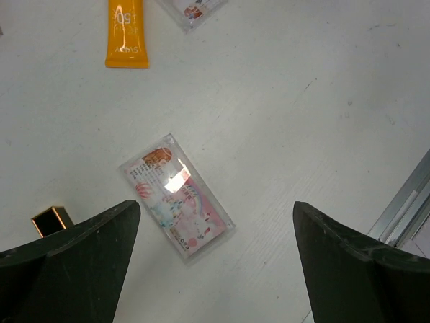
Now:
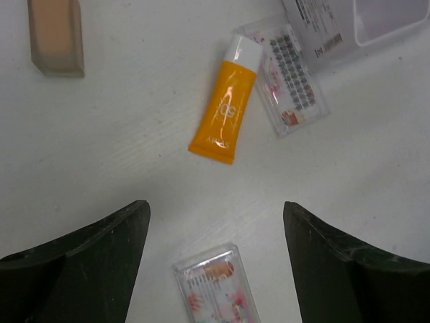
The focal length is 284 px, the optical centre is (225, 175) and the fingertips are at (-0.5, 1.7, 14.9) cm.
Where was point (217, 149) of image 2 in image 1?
[129, 57]
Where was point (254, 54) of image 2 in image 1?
out of view
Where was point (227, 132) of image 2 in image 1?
[130, 37]
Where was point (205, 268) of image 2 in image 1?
[144, 158]
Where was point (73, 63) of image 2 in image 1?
out of view
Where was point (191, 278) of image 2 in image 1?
[133, 170]
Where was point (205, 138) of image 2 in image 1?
[114, 49]
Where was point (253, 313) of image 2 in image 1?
[203, 189]
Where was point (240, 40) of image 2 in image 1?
out of view
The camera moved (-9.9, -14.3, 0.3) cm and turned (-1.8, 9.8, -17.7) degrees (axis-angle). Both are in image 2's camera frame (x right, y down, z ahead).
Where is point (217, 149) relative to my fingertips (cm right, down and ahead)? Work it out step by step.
Same point in image 1: (129, 57)
Lens distortion: small
With the camera's turn undone = (129, 57) rotated by (1.8, -9.8, 17.7) degrees = (117, 5)
Disparity in y = 5 - 149 = -144 px
Pixels from centre = 5 - 175 = -170 px
Depth = (focal length * move down - pixels from centre * move ahead) / disparity = (284 * (-14.3) - (-170) * 0.3) / (-144) = (-4061.2 - (-51)) / (-144) = -4010.2 / (-144) = 27.8 cm
Right of the camera = (x - centre x) * depth / focal length = (217 - 225) * 27.8 / 284 = -0.8 cm
Down from the camera = (y - centre y) * depth / focal length = (149 - 175) * 27.8 / 284 = -2.5 cm
Offset = (right, down, depth) - fingertips = (-0.8, -2.5, 27.8) - (-0.5, 1.7, 14.9) = (-0.3, -4.2, 12.9) cm
Between the fingers? no
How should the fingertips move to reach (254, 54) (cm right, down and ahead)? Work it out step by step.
Same point in image 1: out of view, so can't triangulate
Depth ≈ 26.4 cm
Right of the camera ≈ 2.8 cm
Down from the camera ≈ -11.4 cm
Offset = (right, down, depth) - fingertips = (2.8, -11.4, 26.4) - (-0.5, 1.7, 14.9) = (3.3, -13.1, 11.5) cm
Between the fingers? no
